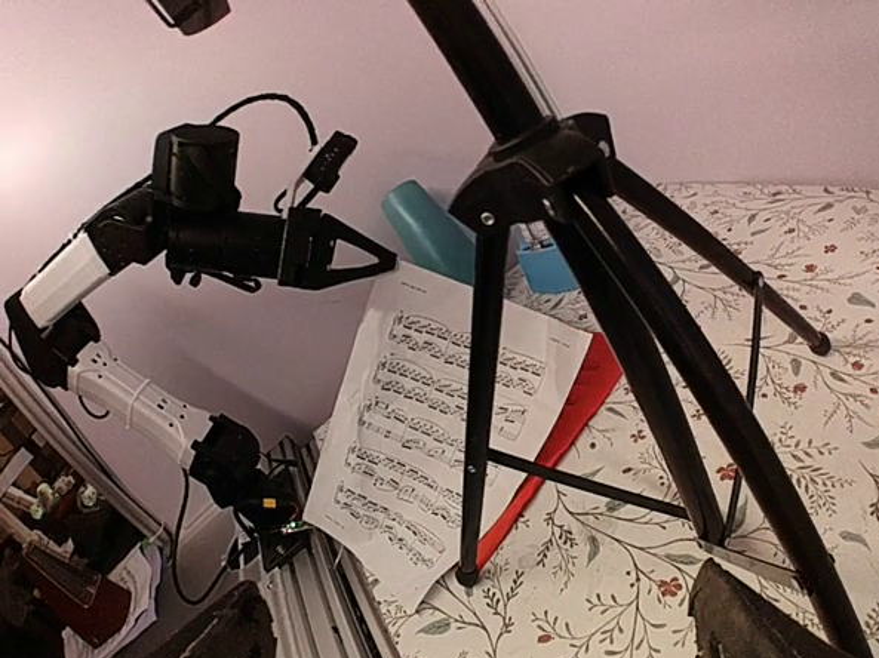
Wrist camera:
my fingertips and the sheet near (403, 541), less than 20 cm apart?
No
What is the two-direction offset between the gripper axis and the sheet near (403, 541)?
Left by 6.8 cm; down by 26.1 cm
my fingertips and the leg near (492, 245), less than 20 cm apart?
Yes
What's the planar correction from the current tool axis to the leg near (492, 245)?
Right by 0.5 cm; up by 4.5 cm
